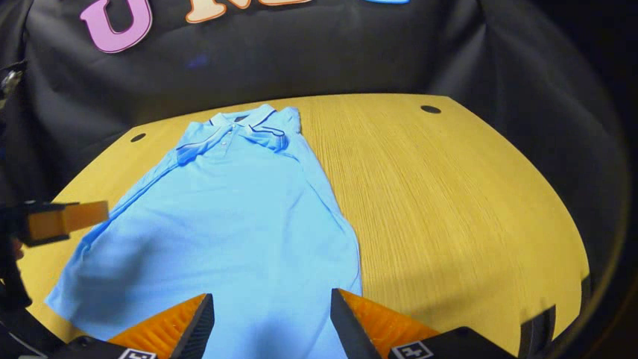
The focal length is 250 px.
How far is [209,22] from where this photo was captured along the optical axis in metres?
0.47

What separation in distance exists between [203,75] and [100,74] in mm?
375

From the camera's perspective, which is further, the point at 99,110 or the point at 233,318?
the point at 99,110

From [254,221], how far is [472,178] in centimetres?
33.3

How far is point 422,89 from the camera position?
0.68m

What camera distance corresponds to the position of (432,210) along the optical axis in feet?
0.90

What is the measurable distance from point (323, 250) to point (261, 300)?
0.280 ft

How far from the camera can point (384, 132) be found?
1.463 ft

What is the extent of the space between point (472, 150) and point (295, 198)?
0.35m

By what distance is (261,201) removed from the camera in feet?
1.00

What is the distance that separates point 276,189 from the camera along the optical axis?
0.32m

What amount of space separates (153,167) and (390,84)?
0.69m

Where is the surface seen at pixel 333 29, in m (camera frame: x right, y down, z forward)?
(0.067, -0.471, 0.542)

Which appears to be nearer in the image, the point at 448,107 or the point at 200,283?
the point at 200,283

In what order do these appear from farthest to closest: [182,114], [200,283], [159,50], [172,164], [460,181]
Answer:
[182,114]
[159,50]
[172,164]
[460,181]
[200,283]

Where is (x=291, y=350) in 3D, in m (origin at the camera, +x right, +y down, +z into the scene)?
(-0.014, 0.160, 0.150)

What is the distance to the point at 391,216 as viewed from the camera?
27.2 cm

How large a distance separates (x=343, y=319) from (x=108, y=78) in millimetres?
899

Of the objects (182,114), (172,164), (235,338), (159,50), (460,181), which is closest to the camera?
(235,338)

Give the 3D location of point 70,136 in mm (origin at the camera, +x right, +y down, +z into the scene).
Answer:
(-901, -220, 505)

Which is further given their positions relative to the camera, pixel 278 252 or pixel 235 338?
pixel 278 252

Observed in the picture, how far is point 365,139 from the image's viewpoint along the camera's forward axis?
1.400ft

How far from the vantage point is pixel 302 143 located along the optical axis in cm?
40.0
